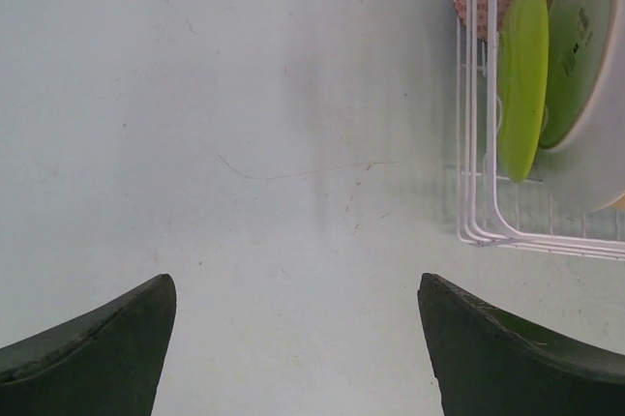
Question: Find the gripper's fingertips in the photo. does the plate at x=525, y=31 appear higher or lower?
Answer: Higher.

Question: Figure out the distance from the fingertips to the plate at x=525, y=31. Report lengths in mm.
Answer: 254 millimetres.

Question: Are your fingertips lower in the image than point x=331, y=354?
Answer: No.

